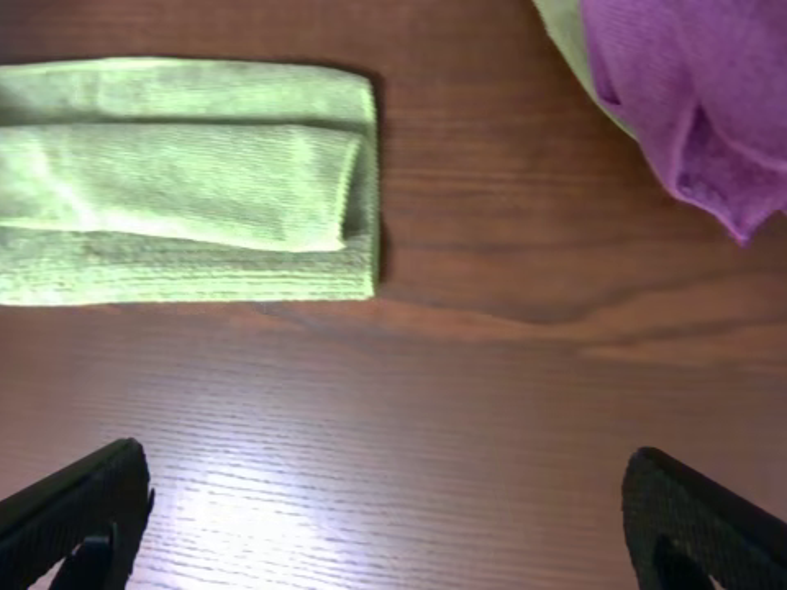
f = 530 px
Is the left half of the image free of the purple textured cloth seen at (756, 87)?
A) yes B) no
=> A)
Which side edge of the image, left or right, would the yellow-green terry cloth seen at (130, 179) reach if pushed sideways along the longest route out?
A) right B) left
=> A)
